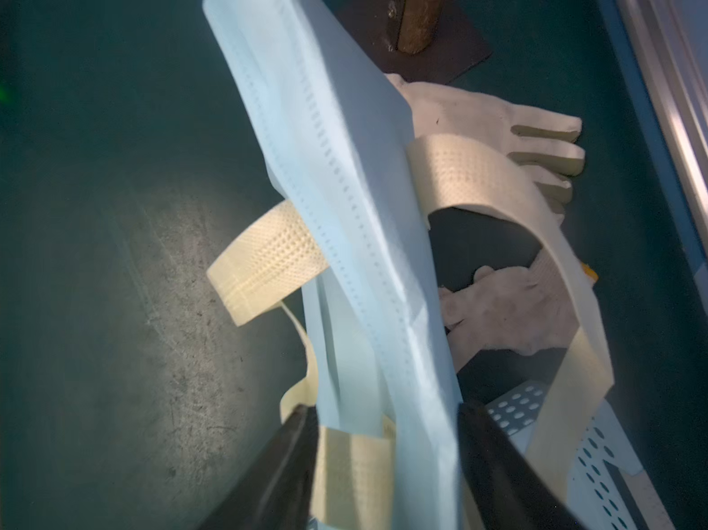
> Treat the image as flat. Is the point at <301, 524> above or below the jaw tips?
below
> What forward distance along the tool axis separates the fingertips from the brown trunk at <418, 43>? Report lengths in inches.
13.8
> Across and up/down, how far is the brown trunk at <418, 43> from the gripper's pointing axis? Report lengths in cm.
3.9 to the right, then 13.2 up
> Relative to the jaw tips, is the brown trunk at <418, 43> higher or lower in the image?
higher
